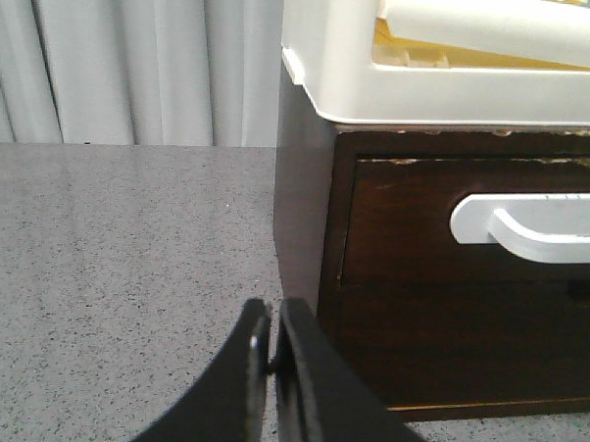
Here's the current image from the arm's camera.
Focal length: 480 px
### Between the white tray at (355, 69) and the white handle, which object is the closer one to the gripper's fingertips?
The white tray.

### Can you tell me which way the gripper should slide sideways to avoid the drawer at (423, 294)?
Left.

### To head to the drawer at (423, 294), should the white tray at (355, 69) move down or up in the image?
Down.

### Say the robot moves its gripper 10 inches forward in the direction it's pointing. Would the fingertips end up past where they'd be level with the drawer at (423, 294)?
Yes.

